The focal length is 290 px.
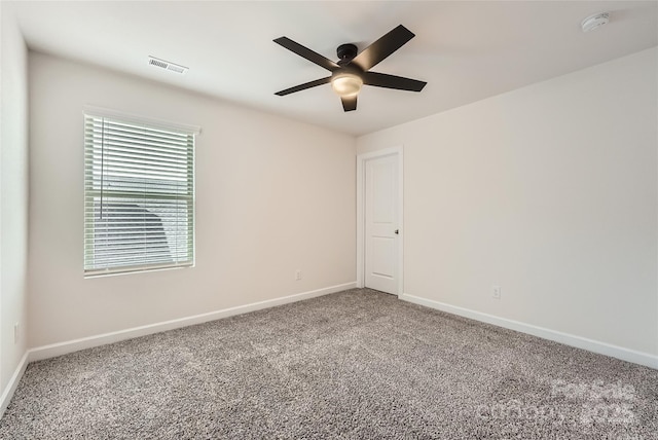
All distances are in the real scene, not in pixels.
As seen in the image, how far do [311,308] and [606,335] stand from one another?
277 centimetres

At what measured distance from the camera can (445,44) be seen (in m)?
2.15

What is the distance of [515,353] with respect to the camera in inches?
94.7

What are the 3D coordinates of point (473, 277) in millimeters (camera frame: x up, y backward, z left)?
(-637, -3240, -1613)

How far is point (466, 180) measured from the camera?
330cm

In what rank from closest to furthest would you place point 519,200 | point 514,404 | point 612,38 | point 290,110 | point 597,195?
point 514,404 < point 612,38 < point 597,195 < point 519,200 < point 290,110

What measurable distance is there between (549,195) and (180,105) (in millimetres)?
3690

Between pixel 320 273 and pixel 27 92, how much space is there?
3.39 metres

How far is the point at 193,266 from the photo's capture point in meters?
3.04

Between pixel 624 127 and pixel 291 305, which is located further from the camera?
pixel 291 305

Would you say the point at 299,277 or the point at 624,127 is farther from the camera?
the point at 299,277

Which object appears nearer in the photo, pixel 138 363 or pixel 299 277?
pixel 138 363

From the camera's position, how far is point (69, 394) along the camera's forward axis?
1854 mm

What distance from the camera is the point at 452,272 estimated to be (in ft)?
11.2

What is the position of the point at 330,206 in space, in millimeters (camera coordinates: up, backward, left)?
(205, -4277, -23)

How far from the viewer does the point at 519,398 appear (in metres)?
1.81

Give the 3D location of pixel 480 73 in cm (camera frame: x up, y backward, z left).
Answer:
(129, -256, -134)

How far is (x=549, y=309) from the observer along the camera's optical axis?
271 centimetres

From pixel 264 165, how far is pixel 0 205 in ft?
7.50

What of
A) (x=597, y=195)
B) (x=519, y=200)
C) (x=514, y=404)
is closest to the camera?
(x=514, y=404)

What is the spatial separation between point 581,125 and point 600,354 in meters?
1.93

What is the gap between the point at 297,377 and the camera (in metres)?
2.04

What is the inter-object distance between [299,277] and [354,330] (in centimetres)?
125
